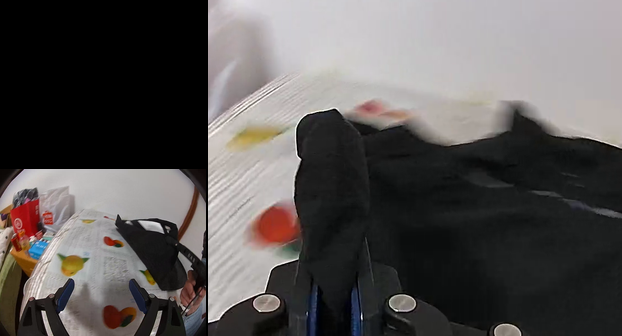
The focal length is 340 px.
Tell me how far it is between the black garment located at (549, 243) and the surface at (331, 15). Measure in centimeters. 48.2
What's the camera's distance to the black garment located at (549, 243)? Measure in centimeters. 26.8
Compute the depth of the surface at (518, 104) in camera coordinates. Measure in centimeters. 53.6
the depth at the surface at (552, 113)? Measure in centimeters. 52.5
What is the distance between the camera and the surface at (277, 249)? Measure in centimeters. 27.4
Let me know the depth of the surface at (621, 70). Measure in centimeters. 45.5
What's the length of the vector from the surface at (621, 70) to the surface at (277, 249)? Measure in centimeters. 53.0
